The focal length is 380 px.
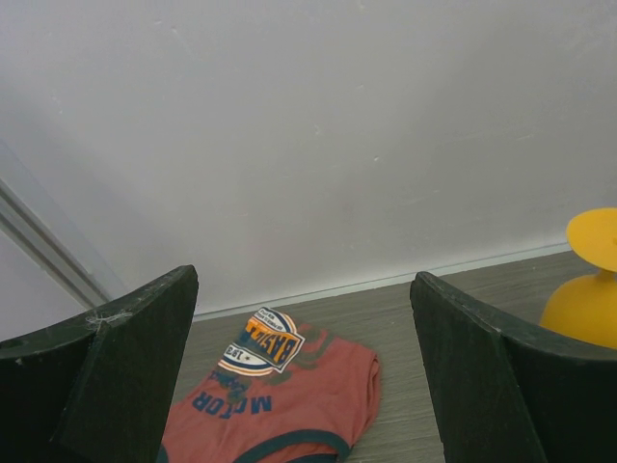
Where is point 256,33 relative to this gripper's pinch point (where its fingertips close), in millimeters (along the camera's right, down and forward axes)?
(-51, -223, 238)

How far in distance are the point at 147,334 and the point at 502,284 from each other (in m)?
0.600

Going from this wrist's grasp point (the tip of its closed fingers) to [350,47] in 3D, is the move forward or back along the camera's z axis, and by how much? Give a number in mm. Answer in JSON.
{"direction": "forward", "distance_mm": 254}

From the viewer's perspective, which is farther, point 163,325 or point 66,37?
point 66,37

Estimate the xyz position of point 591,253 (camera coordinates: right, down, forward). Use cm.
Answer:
(23.0, 1.6, 30.4)

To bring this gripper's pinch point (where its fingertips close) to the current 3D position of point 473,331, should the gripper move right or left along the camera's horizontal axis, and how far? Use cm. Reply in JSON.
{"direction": "right", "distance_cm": 4.4}

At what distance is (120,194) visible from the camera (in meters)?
0.509

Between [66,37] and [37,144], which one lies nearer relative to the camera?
[66,37]

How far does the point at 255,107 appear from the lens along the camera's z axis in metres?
0.441

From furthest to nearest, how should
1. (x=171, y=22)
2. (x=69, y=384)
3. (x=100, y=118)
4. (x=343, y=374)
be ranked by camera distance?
(x=343, y=374) > (x=100, y=118) > (x=171, y=22) > (x=69, y=384)

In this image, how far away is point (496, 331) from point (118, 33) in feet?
1.439

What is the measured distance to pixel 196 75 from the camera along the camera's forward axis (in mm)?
412

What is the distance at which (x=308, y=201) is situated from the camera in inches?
21.17

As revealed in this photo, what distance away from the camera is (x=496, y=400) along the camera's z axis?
0.272 feet

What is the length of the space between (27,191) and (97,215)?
8.7 cm

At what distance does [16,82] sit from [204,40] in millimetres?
211

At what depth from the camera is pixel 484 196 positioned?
0.552 m

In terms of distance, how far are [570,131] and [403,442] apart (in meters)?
0.451

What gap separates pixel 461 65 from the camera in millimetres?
422

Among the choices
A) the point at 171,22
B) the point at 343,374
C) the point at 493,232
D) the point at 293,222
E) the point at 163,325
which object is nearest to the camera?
the point at 163,325

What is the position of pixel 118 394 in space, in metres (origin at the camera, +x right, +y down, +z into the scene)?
(-0.045, 0.038, 0.088)

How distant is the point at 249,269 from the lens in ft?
2.043

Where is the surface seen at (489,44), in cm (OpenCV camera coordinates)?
(19.7, -20.6, 40.9)

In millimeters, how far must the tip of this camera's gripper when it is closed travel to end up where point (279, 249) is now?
450

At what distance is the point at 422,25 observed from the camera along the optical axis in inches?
15.45

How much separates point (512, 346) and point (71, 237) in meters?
0.617

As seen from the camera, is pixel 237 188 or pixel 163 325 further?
pixel 237 188
